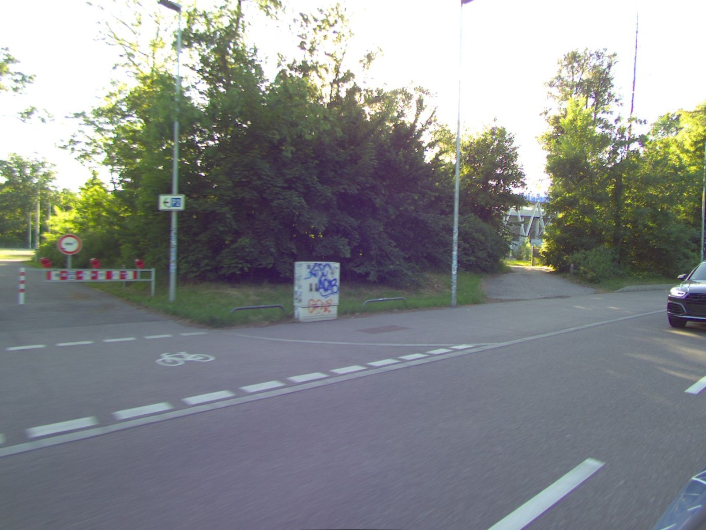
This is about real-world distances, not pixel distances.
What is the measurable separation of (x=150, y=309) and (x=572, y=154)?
93.8 ft

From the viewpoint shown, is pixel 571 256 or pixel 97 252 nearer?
pixel 97 252

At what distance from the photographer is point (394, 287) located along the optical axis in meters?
18.7

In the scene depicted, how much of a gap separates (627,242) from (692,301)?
24.0 metres

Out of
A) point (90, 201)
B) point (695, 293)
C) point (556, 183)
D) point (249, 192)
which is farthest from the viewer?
point (556, 183)

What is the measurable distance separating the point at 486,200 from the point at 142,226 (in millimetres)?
23371

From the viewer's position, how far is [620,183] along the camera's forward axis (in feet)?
96.3

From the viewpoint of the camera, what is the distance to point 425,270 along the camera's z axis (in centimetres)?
2187

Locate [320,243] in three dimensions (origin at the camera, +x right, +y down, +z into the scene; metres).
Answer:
(-1.25, -0.77, 16.59)

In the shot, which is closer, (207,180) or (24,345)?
(24,345)

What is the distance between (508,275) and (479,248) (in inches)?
93.5

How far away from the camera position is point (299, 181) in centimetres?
1553

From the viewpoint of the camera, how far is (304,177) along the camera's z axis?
15.6 meters

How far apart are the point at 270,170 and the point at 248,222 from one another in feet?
6.17

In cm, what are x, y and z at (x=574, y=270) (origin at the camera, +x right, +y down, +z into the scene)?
(1428, 34, 2825)

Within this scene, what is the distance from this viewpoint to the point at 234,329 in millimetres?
9513

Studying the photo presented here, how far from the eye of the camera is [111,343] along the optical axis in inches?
300

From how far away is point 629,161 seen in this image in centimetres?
2732

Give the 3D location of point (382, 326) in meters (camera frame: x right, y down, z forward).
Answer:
(0.67, 1.35, 10.01)

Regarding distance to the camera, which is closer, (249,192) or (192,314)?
(192,314)

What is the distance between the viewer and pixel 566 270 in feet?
99.2

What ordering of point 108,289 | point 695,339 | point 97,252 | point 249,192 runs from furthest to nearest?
point 97,252 > point 108,289 > point 249,192 > point 695,339

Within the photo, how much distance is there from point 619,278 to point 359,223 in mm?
18422
